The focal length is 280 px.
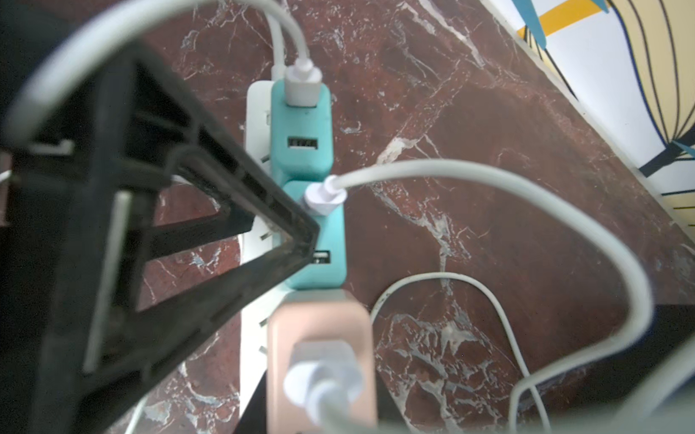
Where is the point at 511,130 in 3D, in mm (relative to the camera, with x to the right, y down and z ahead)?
(128, -64, 242)

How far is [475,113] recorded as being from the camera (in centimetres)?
23.6

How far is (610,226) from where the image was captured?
244 millimetres

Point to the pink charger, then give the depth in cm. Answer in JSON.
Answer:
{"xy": [315, 335], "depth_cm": 6.7}

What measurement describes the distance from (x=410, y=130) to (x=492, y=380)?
165 mm

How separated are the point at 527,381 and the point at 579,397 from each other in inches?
1.35

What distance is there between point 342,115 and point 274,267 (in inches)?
5.72

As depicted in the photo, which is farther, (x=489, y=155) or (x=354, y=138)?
(x=489, y=155)

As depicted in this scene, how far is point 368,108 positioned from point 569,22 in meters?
0.20

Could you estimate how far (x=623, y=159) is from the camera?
0.27 meters

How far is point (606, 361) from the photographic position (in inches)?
8.20

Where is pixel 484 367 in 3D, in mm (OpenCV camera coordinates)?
(87, 90, 192)

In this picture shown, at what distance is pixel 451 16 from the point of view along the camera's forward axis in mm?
254

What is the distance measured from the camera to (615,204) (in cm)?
25.0

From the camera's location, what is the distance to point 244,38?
0.20 metres

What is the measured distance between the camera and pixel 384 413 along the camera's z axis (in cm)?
7.3

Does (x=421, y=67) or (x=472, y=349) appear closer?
(x=472, y=349)

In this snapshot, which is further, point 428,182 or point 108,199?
point 428,182
